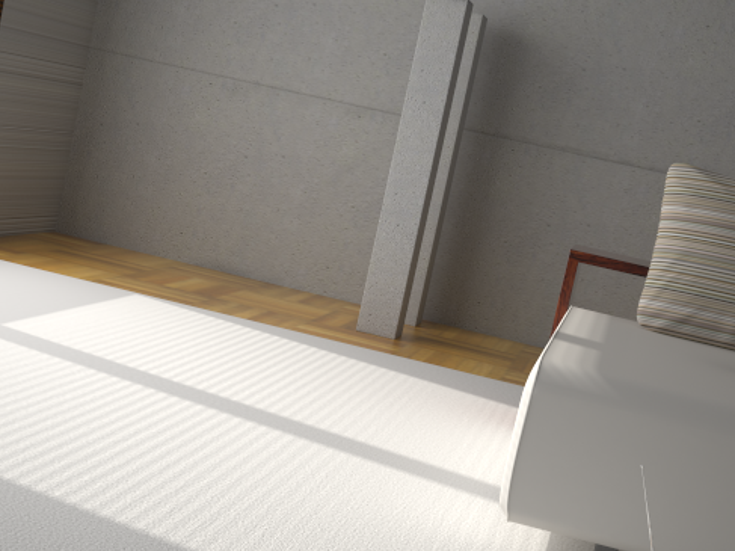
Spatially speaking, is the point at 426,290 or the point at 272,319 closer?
the point at 272,319

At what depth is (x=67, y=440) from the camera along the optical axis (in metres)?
3.69

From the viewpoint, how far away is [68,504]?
3.16m

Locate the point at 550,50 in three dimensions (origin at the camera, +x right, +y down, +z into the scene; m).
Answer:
(1.00, -1.23, 7.25)

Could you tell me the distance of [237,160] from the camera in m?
7.66

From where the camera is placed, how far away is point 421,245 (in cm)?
711

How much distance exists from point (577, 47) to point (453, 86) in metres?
1.03

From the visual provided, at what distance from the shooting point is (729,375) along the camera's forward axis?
3.88 metres

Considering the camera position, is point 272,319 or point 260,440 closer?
point 260,440

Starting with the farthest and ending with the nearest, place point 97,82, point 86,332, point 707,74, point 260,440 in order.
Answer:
point 97,82
point 707,74
point 86,332
point 260,440

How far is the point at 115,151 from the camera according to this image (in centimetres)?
780

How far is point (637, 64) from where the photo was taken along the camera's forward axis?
7158mm

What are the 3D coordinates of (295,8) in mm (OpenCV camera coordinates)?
(-403, -1498, 7526)

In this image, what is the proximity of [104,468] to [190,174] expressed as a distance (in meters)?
4.37

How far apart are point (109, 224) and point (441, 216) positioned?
79.2 inches

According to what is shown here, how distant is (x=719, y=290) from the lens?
453 cm

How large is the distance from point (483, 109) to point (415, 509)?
4.00 meters

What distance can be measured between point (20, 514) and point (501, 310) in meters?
4.64

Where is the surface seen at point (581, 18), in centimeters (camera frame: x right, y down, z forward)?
(117, -140, 720)

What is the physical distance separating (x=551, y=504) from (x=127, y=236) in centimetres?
487

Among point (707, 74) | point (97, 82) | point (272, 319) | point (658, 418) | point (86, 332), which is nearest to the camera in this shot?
point (658, 418)

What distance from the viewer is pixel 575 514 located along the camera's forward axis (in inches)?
133

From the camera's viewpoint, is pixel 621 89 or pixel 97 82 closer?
pixel 621 89
